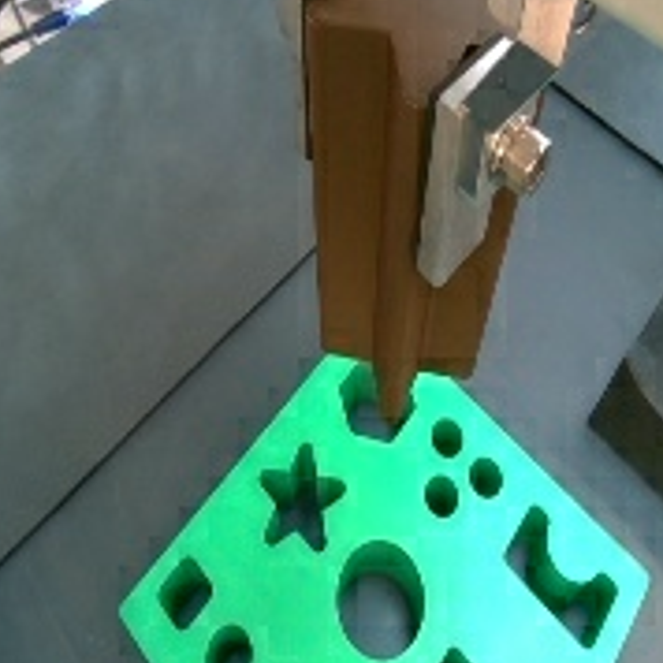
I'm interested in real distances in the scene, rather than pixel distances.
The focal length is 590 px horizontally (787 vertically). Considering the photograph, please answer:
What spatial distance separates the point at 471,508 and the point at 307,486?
0.114 metres

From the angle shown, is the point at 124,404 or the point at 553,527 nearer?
the point at 553,527

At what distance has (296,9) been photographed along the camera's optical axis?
0.417ft

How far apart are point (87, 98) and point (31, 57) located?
39mm

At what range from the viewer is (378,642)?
379mm

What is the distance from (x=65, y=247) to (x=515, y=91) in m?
0.374

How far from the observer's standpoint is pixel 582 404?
0.458m

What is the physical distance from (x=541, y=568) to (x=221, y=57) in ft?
1.188

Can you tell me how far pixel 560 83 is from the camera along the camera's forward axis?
0.611 m

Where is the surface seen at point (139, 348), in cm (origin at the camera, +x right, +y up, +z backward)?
(-14.4, -0.9, -44.2)

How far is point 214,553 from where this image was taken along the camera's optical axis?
36.2 cm

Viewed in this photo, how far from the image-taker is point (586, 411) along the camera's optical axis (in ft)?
1.491

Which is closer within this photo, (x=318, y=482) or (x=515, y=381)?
(x=318, y=482)

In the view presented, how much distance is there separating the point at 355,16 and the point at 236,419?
1.167 ft

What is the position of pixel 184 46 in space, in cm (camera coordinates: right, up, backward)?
(-11.2, 16.3, -43.9)

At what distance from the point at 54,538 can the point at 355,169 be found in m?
0.368

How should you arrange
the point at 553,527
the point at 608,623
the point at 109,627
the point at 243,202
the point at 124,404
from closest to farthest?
the point at 608,623 < the point at 553,527 < the point at 109,627 < the point at 124,404 < the point at 243,202

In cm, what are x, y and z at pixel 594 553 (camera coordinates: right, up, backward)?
(16.2, -10.3, -35.9)

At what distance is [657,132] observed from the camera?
1.900 ft

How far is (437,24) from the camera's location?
124 millimetres

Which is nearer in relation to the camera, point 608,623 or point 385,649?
point 608,623

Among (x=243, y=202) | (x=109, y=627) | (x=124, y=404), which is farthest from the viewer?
(x=243, y=202)

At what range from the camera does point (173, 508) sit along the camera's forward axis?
1.395ft
